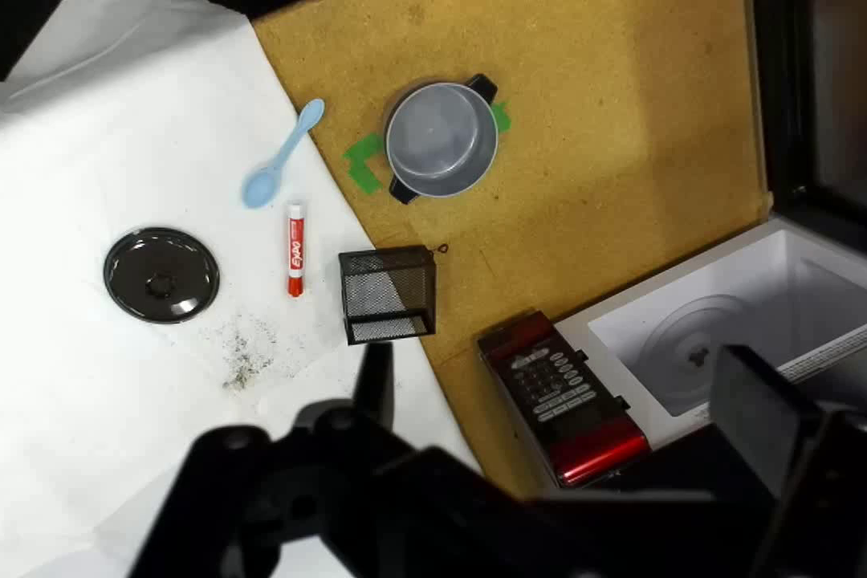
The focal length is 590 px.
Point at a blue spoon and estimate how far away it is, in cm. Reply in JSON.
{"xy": [284, 156], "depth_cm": 65.1}
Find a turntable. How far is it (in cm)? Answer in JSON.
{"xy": [696, 354], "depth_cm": 93.3}
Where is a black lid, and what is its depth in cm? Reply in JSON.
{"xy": [162, 275], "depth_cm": 67.0}
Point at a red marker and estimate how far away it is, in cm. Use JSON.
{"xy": [296, 249], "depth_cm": 69.4}
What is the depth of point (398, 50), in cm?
64.4
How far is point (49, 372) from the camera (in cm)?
70.1
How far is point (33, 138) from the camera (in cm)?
58.6
